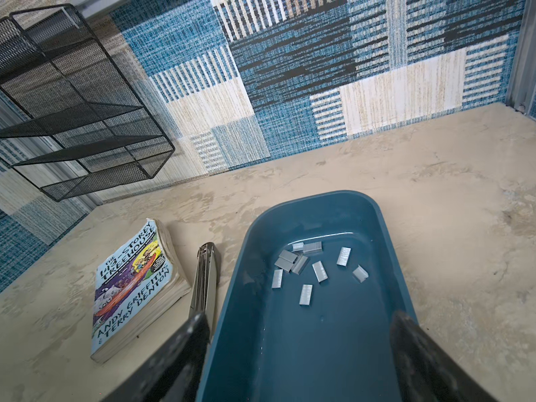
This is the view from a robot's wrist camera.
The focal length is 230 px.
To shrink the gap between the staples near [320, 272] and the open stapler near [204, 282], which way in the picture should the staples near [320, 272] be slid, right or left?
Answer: left
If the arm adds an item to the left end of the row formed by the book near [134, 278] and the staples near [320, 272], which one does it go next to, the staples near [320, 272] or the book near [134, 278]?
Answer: the book
